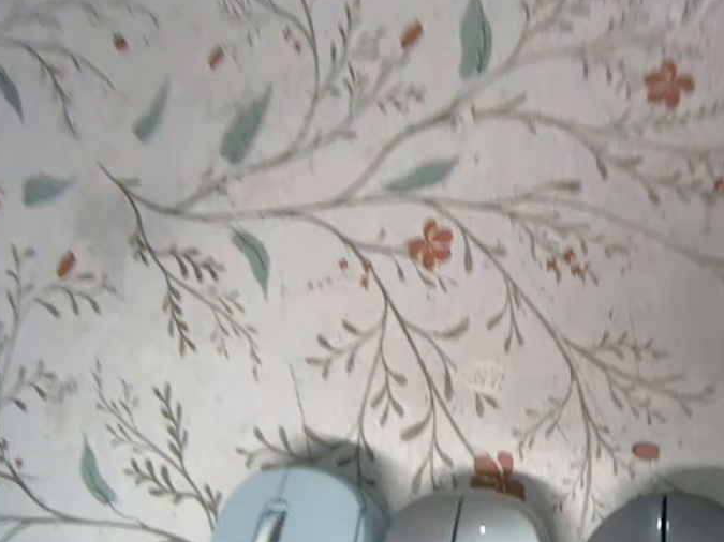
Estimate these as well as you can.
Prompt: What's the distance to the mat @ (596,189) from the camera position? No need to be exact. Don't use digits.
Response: twenty-one centimetres

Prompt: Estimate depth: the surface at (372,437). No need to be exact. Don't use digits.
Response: twenty-five centimetres

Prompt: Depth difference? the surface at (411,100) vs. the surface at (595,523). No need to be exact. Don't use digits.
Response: five centimetres

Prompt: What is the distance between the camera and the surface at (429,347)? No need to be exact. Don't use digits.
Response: twenty-four centimetres

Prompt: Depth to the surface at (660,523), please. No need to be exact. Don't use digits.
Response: seventeen centimetres

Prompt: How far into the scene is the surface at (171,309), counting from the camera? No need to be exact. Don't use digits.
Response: thirty centimetres

